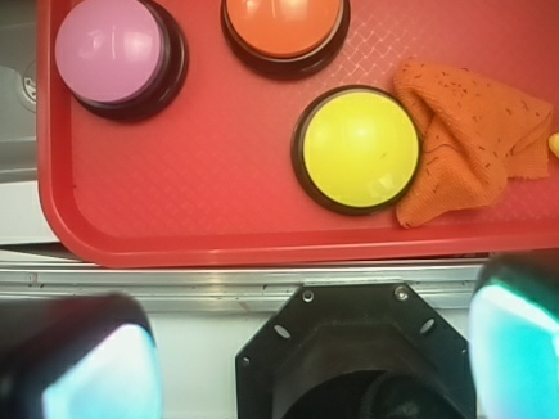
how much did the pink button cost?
Can't tell the price from a photo.

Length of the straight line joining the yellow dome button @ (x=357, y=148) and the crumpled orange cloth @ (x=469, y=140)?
Estimated: 6.6 cm.

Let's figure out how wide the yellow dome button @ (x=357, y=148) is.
7.8 cm or so.

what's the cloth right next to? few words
the yellow dome button

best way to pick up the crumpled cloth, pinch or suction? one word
pinch

